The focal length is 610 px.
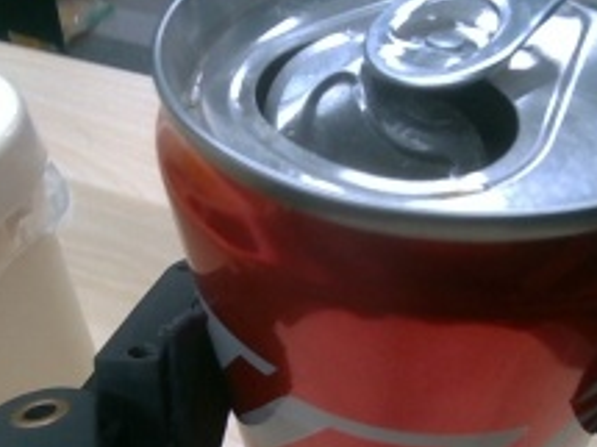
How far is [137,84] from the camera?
0.44 meters

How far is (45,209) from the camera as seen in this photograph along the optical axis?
0.15 metres

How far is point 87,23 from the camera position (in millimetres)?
1853

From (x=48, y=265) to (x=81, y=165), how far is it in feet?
0.73

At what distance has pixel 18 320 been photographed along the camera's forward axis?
153 mm

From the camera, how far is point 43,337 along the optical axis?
0.543 ft

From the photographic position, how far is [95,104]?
41.9cm

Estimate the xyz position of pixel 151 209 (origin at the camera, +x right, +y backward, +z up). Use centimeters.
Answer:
(-7.9, -33.9, 0.7)

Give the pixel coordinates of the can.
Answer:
[456, 331]

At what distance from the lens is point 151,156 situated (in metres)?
0.38

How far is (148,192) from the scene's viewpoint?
1.147ft

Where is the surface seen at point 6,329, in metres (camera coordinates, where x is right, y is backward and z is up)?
(-0.070, -0.150, -0.026)
